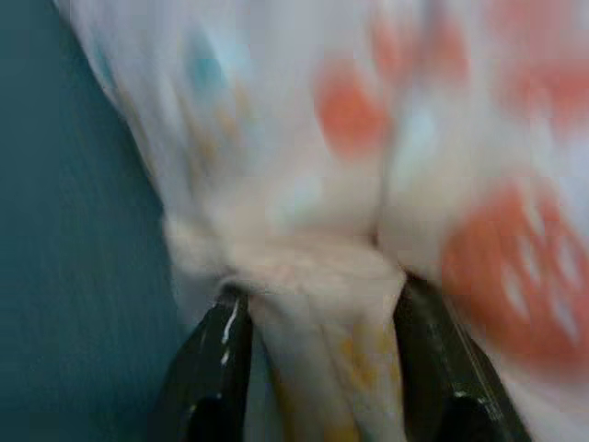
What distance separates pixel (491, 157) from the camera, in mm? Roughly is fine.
80 mm
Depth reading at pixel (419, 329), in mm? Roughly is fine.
74 mm
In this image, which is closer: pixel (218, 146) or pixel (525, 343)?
Pixel (525, 343)
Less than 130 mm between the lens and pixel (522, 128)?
Yes
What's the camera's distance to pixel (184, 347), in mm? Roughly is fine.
76 mm
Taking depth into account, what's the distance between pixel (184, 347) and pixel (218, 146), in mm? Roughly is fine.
53 mm
